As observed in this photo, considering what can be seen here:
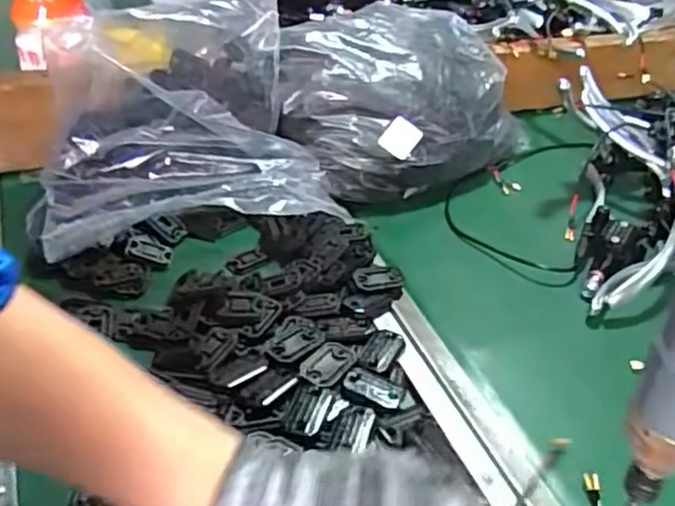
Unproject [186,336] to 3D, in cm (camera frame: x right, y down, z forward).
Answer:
(-10.4, 5.8, 50.1)

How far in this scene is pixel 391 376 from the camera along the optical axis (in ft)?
1.599

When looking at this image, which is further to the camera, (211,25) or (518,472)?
(211,25)

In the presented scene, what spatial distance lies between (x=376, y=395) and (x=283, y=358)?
0.233 ft

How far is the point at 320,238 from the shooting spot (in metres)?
0.588

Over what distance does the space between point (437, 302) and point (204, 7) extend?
341 mm

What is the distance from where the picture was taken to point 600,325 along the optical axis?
0.551m

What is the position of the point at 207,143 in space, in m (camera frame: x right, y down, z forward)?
(-0.114, -0.098, 0.620)

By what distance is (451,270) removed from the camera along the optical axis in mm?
638

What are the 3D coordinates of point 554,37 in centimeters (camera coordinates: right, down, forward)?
(27.2, -27.1, 82.8)

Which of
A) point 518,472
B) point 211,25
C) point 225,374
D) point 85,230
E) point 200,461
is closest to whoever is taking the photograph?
point 200,461

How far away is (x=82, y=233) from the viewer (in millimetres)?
536

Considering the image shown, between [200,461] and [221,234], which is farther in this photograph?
[221,234]

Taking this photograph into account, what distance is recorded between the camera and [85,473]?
344mm

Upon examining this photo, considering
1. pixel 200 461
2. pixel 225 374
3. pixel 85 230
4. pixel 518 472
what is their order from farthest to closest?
pixel 85 230
pixel 225 374
pixel 518 472
pixel 200 461

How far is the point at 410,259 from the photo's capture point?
0.654 m

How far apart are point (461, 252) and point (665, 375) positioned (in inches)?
14.37

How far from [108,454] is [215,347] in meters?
0.161

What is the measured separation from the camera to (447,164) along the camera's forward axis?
680 millimetres

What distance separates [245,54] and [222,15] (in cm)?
5.3

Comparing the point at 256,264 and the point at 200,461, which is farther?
the point at 256,264

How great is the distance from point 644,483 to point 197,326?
31.3cm

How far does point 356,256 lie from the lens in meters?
0.575
